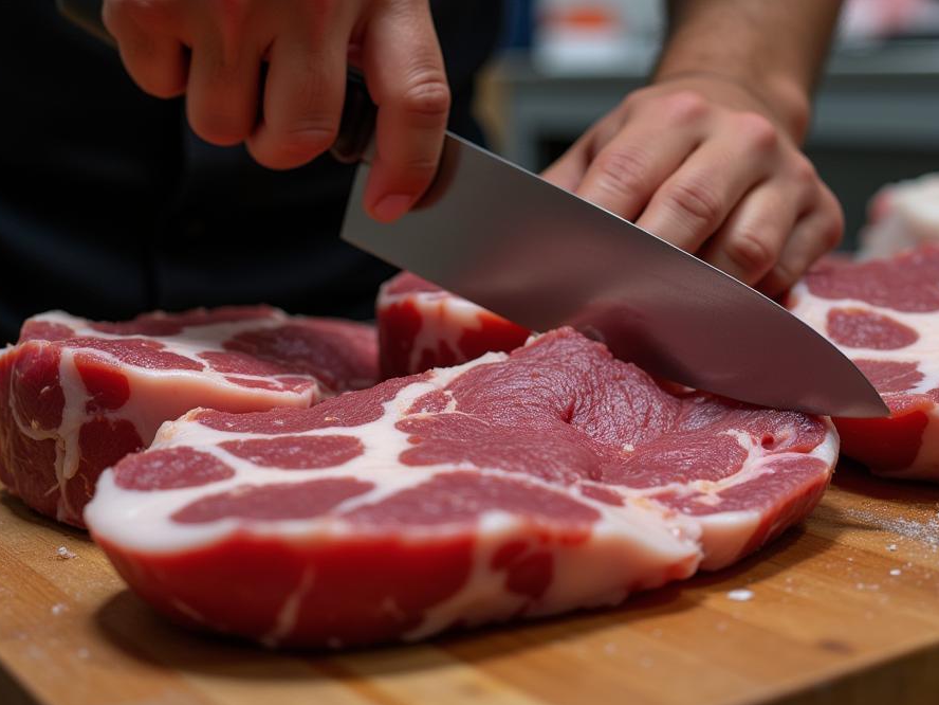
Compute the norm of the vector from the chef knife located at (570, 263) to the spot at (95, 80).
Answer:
around 26.8 cm
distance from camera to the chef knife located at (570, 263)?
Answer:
around 73.2 cm
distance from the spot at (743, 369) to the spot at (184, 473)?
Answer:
around 19.7 cm
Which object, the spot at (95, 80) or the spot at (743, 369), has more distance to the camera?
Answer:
the spot at (95, 80)
